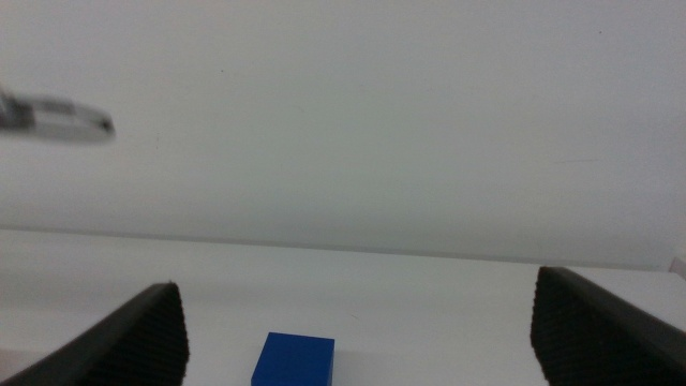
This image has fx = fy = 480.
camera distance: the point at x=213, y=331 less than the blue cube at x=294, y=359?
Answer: No
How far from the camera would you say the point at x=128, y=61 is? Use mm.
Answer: The point at x=128, y=61 sits about 573 millimetres away.
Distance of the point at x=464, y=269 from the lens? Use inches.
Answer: The depth is 23.1 inches.
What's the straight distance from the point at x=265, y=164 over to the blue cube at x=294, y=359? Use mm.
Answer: I'd say 304 millimetres.
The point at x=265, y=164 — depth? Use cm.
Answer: I'd say 62.0 centimetres.
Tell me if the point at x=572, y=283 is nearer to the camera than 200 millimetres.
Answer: Yes
